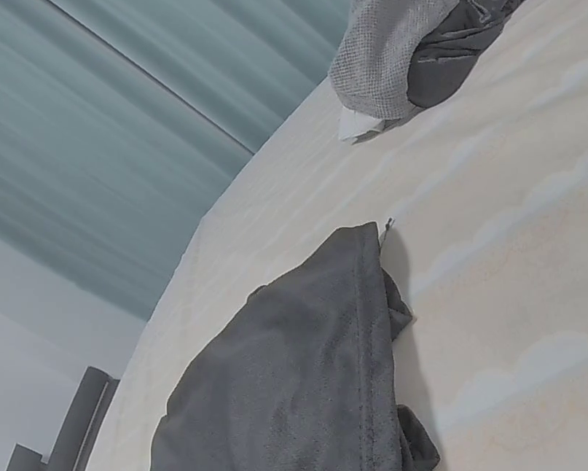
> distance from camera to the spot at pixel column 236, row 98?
165.5 cm
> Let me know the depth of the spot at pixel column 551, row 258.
12.0 cm
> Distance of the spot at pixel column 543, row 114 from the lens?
17.6 cm
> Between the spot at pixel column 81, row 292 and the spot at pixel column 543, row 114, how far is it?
291.3 cm
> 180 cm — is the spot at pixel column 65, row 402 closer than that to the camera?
no
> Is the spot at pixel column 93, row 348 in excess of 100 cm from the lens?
yes
